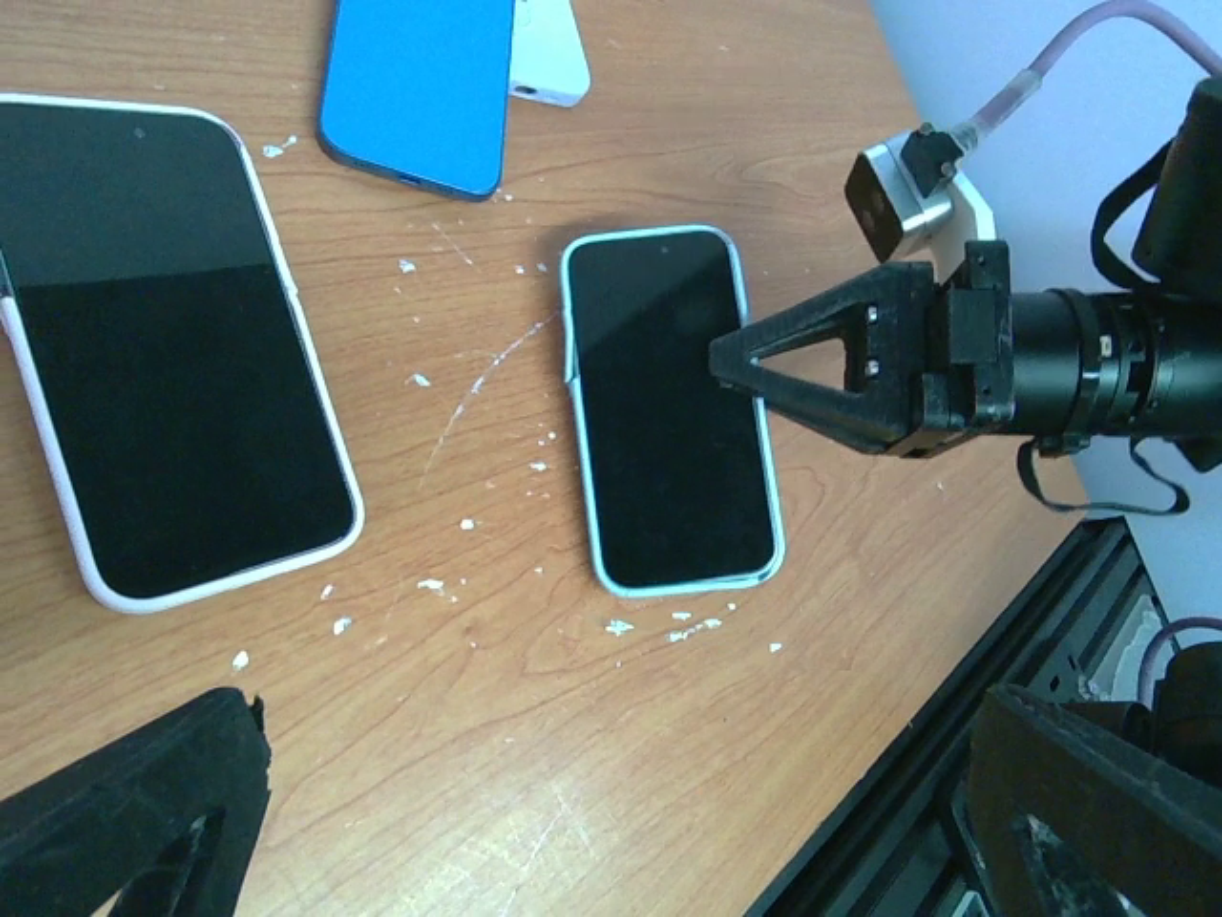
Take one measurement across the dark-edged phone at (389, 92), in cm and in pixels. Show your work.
True size: about 7.3 cm
Opposite edges: (323, 88), (506, 101)
Size in the image = sqrt((506 - 323)^2 + (101 - 88)^2) = 183 px
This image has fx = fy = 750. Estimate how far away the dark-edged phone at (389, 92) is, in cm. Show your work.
Depth = focal length * true size / size in the image = 750 * 7.3 / 183 = 29.9 cm
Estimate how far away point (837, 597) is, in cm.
38.8
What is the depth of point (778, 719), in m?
0.34
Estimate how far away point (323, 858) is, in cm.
21.3
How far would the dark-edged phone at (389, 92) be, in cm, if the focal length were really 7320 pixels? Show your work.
Depth = focal length * true size / size in the image = 7320 * 7.3 / 183 = 292.0 cm
